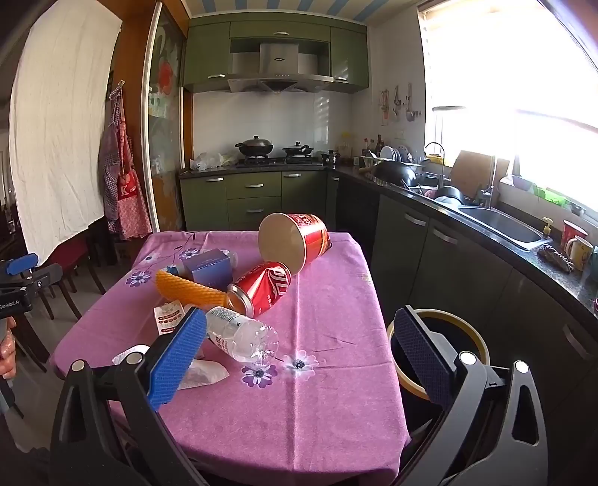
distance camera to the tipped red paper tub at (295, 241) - 439 mm
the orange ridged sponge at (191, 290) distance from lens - 340 mm
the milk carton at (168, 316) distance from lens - 314 mm
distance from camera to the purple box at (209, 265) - 378 mm
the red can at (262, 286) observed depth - 364 mm
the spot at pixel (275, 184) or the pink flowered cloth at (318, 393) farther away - the spot at pixel (275, 184)
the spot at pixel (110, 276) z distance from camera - 1635 mm
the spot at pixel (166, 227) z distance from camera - 1463 mm
